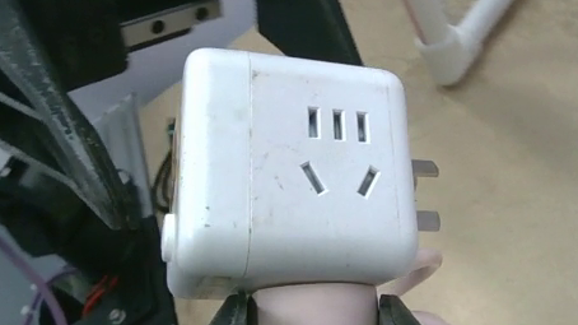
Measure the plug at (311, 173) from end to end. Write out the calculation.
Physical span ≈ 5.8 cm
Opposite edges: (177, 173), (414, 173)
Span in pixels = 414 - 177 = 237 px
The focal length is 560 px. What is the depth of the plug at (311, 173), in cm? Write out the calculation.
Distance = focal length × physical span / span in pixels = 560 × 5.8 / 237 = 13.7 cm
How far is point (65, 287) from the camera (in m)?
0.544
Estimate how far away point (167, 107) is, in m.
0.704
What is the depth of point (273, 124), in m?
0.131
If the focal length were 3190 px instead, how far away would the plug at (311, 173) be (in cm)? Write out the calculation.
Distance = focal length × physical span / span in pixels = 3190 × 5.8 / 237 = 78.1 cm
